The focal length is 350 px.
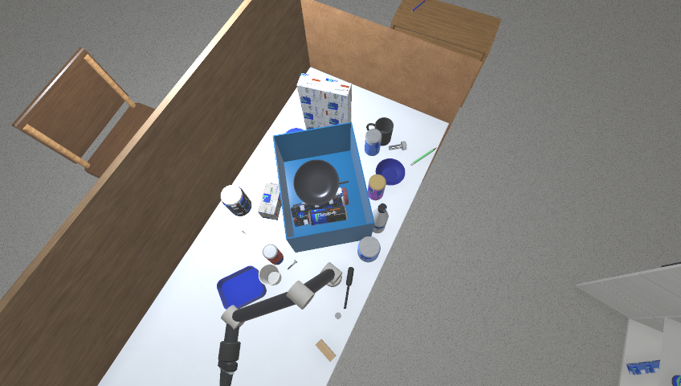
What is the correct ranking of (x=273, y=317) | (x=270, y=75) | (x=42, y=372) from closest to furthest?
(x=42, y=372)
(x=273, y=317)
(x=270, y=75)

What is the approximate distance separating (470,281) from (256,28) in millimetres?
1630

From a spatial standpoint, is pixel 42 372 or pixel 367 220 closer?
pixel 42 372

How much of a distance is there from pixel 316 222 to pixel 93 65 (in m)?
1.249

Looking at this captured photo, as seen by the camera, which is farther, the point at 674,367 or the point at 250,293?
the point at 674,367

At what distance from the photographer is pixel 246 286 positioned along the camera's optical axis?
4.360ft

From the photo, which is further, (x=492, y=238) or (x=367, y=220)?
(x=492, y=238)

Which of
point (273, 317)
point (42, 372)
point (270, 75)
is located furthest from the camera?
point (270, 75)

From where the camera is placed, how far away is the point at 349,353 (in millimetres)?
1828

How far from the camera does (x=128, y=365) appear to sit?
1243mm

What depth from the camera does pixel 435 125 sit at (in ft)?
5.133

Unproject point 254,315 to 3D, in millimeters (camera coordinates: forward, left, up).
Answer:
(1056, 258, -366)

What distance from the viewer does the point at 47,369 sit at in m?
0.973

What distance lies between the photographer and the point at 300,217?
4.266 feet

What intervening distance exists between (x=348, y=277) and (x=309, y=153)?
535 millimetres

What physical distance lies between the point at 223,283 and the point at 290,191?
437 millimetres

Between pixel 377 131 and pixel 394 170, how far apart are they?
0.182 metres

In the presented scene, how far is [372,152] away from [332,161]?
17.5cm

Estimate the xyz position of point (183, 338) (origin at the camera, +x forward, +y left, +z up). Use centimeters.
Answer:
(127.1, 56.5, -52.4)

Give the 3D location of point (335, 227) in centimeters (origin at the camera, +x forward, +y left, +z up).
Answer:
(140.5, 2.1, -13.6)

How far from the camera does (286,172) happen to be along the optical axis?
4.905ft

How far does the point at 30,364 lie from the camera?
912 millimetres

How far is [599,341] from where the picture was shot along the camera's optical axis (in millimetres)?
1824
